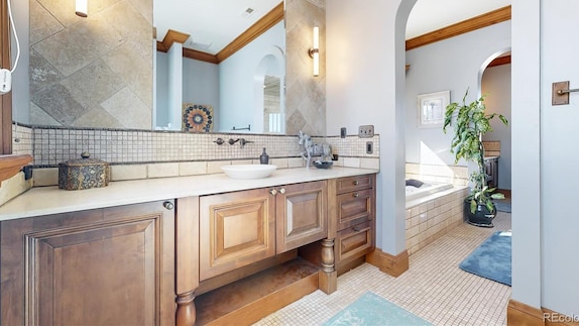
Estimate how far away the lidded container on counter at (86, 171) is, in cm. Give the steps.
Opposite edges: (58, 171), (109, 171)
Actual span ≈ 24.3 cm
Span in the image = 109 - 58 = 51 px
Focal length ≈ 240 px
Depth = focal length * actual span / span in the image = 240 * 24.3 / 51 = 114.4 cm
